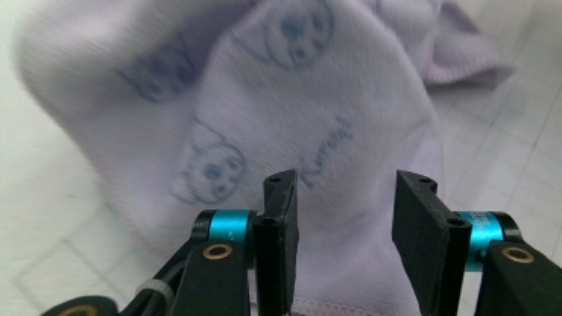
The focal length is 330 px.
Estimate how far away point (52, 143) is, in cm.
15.5
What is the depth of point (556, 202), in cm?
15.7
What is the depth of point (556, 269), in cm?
6.4
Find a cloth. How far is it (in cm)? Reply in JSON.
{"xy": [208, 94], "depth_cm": 10.2}
